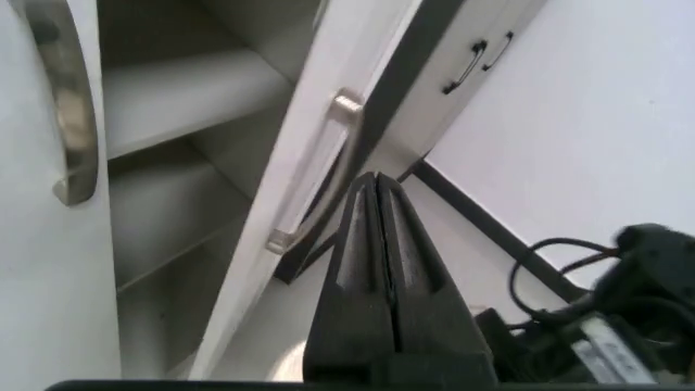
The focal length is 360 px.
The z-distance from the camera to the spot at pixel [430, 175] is 130.0 cm.
